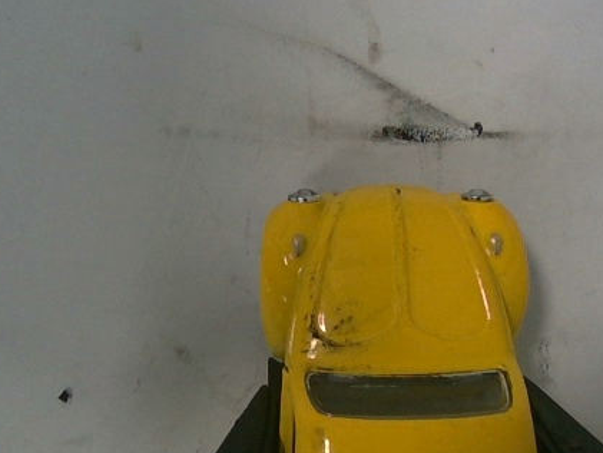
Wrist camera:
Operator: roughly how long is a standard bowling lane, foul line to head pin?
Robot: about 60 feet (18.3 m)
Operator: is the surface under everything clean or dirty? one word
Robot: Dirty
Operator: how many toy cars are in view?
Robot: one
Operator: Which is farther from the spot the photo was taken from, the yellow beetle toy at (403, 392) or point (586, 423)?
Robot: point (586, 423)
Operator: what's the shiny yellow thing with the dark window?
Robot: a toy car
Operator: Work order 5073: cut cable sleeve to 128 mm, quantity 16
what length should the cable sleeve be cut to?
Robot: 128 mm
